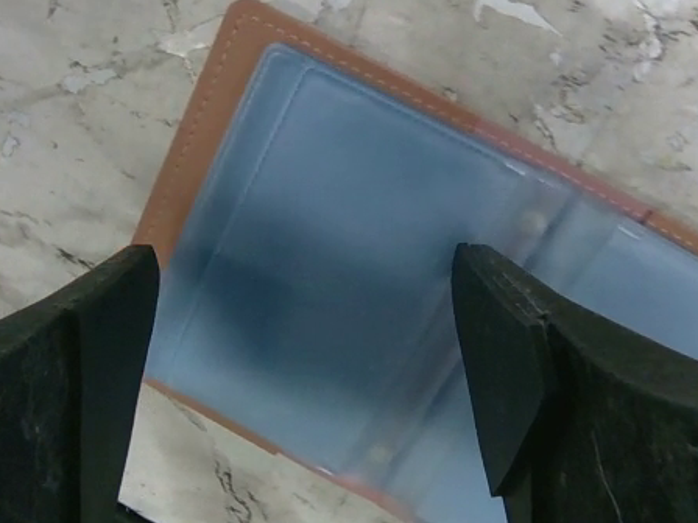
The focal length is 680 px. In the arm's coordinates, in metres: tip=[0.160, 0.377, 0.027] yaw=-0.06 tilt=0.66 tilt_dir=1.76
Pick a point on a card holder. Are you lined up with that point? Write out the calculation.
Card holder: at (373, 171)
Going straight down, the gripper lands at: (319, 237)
Error right in the picture ≈ 0.013 m
Error up in the picture ≈ 0.017 m
Picture right, in the arm's axes = (cos(yaw), sin(yaw)) = (cos(-0.06), sin(-0.06)) = (0.998, -0.060)
Picture up, in the arm's axes = (-sin(yaw), cos(yaw)) = (0.060, 0.998)
Move = error right × picture right + error up × picture up = 0.013 × (0.998, -0.060) + 0.017 × (0.060, 0.998) = (0.014, 0.016) m
New position = tip + move = (0.160, 0.377) + (0.014, 0.016) = (0.174, 0.393) m
Length of the move = √(0.014² + 0.016²) = 0.021 m
Lined up (within 0.02 m)? 0.021 ≥ 0.02, so no
